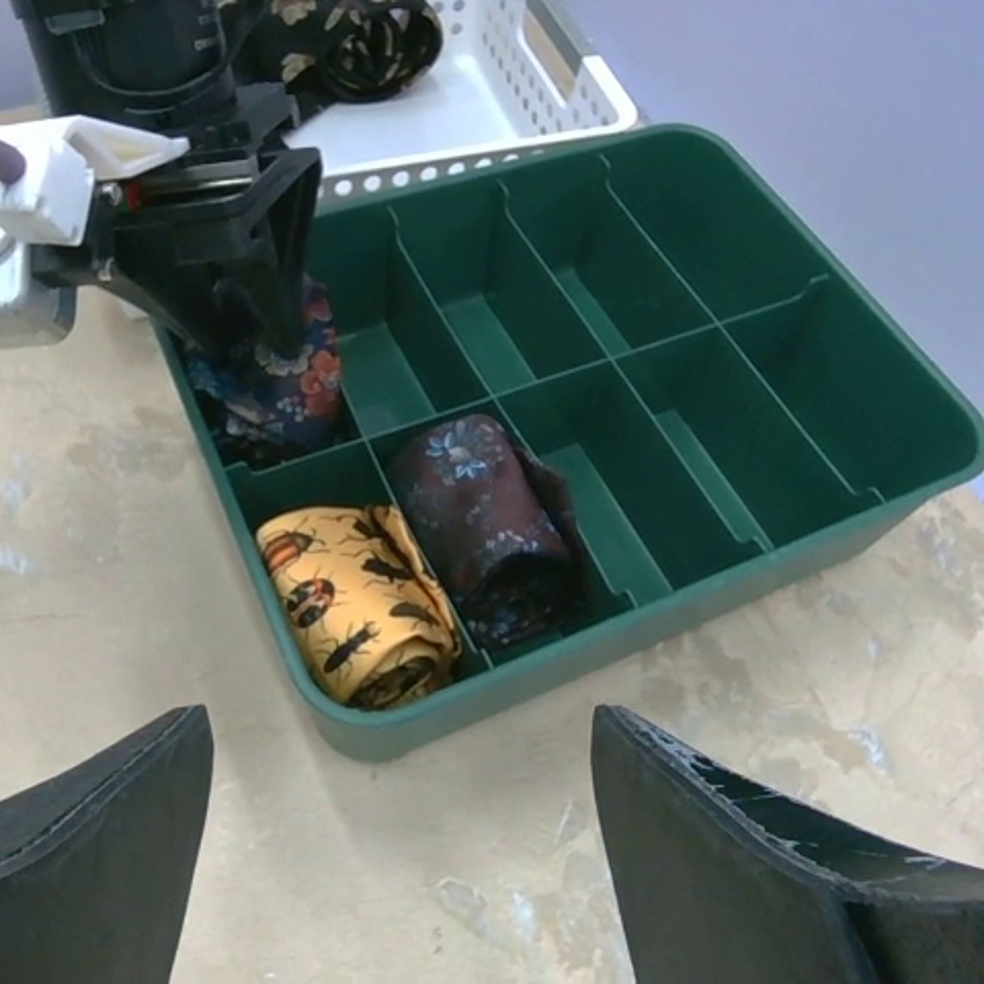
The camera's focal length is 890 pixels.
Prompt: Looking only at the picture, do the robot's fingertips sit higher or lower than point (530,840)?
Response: higher

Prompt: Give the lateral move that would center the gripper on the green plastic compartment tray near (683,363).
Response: 13.7 centimeters to the right

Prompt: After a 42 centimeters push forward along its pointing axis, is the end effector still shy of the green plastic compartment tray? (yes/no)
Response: no

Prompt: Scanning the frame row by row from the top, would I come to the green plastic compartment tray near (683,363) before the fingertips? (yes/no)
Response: yes

